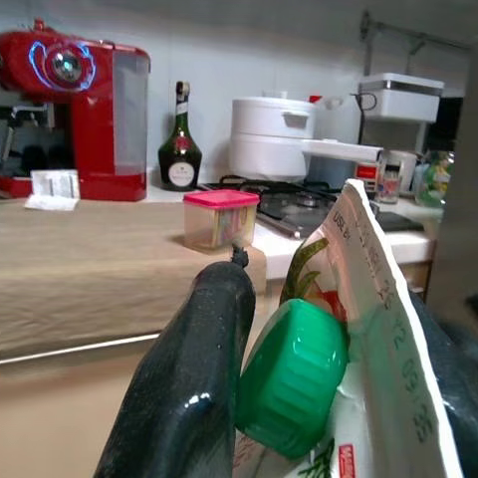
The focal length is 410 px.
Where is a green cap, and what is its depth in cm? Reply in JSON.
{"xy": [291, 375], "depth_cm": 7.9}
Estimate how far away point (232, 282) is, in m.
0.09
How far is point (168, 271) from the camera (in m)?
0.46
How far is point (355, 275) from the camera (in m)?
0.09
